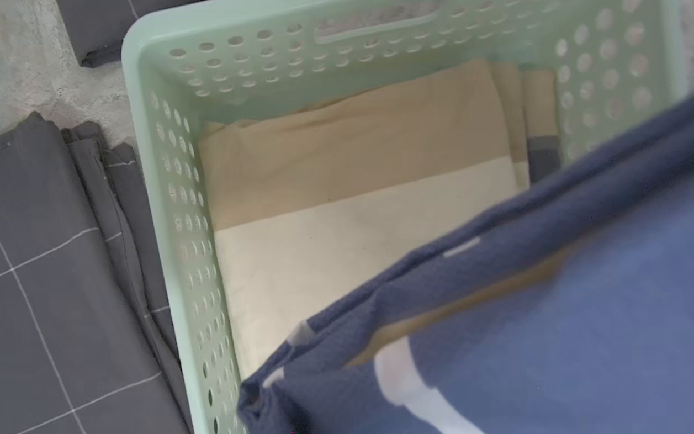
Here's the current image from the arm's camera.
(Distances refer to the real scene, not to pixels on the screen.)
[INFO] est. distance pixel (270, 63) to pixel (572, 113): 0.18 m.
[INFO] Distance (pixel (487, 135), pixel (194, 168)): 0.18 m.
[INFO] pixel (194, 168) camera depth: 0.22 m.
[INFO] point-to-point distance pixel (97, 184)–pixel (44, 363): 0.12 m.
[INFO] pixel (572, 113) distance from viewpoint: 0.24 m.
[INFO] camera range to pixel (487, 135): 0.25 m.
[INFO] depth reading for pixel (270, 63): 0.22 m.
